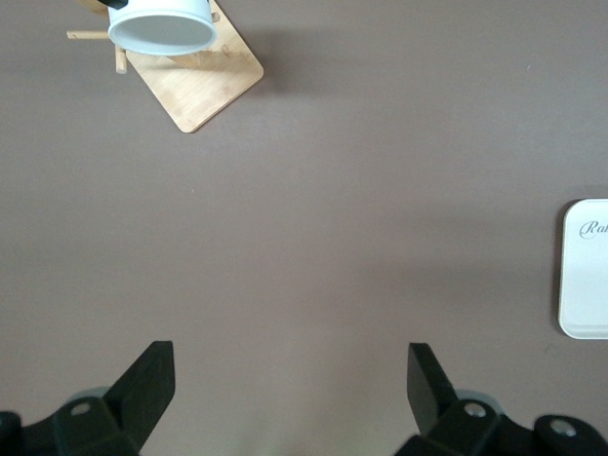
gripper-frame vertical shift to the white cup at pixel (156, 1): up: 221 mm
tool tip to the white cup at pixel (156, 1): 309 mm
